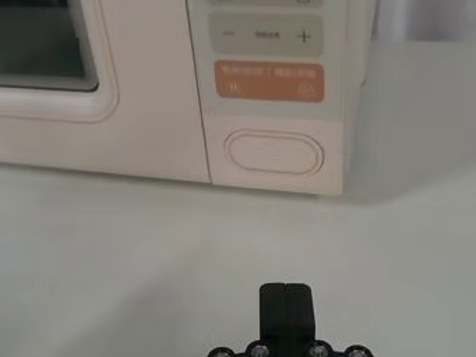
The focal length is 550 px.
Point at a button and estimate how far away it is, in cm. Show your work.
Pixel: (293, 35)
Opposite edges: (209, 33), (322, 37)
Apparent size = sqrt((322 - 209)^2 + (37 - 33)^2) = 113 px
True size: about 5.8 cm
Depth = focal length * true size / apparent size = 550 * 5.8 / 113 = 28.2 cm
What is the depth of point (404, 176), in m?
0.359
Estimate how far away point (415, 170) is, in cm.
36.2
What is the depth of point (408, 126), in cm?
40.7
